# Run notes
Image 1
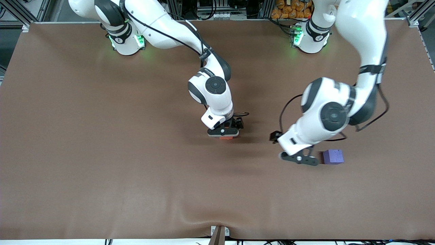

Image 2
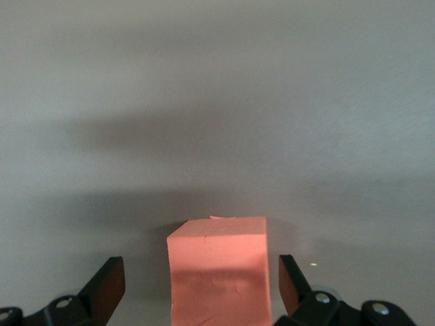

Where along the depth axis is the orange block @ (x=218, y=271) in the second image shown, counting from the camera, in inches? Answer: 6.1
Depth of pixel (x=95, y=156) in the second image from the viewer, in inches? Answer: 9.6
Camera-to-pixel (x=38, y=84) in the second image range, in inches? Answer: 10.0
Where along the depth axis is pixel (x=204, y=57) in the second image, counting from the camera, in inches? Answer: 9.1
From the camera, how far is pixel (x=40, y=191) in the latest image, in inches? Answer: 9.9
